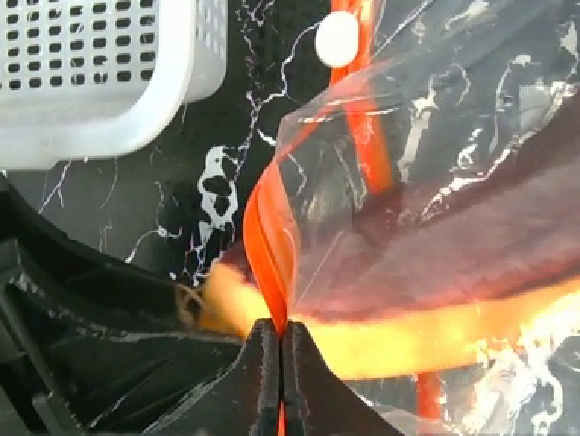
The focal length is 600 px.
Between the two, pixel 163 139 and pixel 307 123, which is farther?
pixel 163 139

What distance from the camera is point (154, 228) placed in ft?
1.102

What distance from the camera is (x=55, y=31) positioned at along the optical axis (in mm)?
351

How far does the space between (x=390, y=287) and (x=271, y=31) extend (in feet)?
0.471

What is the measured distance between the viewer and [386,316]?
0.253 m

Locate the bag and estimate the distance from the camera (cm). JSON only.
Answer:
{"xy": [526, 69], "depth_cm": 26.5}

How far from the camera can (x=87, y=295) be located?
0.257 m

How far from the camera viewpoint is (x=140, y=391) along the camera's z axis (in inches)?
9.31

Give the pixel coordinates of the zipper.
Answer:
(264,243)

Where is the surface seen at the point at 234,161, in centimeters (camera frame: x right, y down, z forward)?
(-2.9, -2.9, 31.7)

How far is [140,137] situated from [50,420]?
0.105 metres

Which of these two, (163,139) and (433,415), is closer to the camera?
(433,415)

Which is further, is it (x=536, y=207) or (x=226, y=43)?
(x=226, y=43)

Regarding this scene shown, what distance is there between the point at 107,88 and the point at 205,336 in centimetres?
16.3

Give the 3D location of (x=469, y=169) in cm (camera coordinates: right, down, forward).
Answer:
(8.1, -2.2, 26.9)

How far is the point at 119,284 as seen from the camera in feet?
0.872

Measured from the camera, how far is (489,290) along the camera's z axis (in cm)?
24.6

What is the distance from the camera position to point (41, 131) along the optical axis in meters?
0.230

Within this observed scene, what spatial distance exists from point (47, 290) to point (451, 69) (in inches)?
7.69
